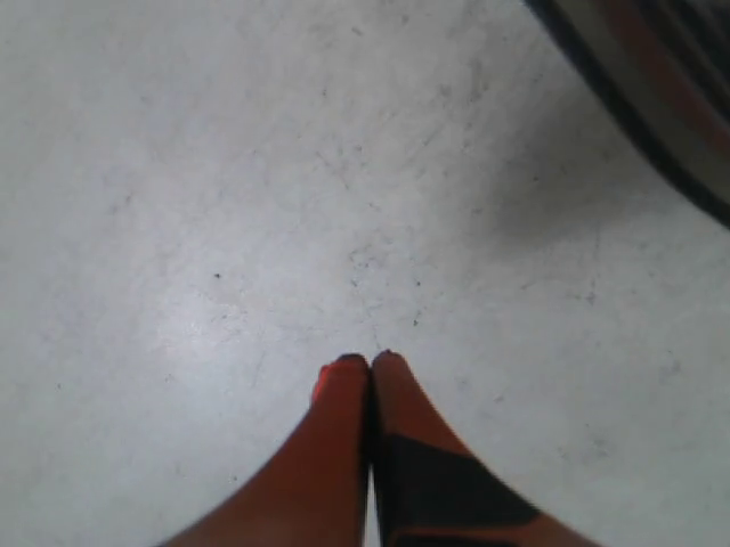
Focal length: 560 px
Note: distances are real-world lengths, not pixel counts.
**Length of the straight line joining pixel (129, 122) and pixel (554, 337)? Reply in plain English.**
The Euclidean distance from pixel (129, 122) to pixel (554, 337) measures 5.3 inches.

**Estimate how far pixel (558, 511) lies from pixel (140, 233) in the physical scene. Reply in plain English.**
The distance of pixel (140, 233) from pixel (558, 511) is about 6.1 inches.

**How much distance lies between pixel (356, 221) and pixel (560, 152), point to point? Reply in plain English.**
A string stretched from pixel (356, 221) to pixel (560, 152) would measure 2.2 inches.

**Which object, pixel (560, 152) or pixel (140, 233), has more distance to the camera? Reply in plain English.**
Seen from the camera, of pixel (560, 152) and pixel (140, 233) the further one is pixel (140, 233).

**Report the depth value at pixel (444, 301). Reply in plain English.**
The picture puts pixel (444, 301) at a depth of 6.2 inches.

**Camera-to-pixel (554, 337) range? Reply in plain English.**
From where the picture was taken, pixel (554, 337) is about 6.1 inches away.

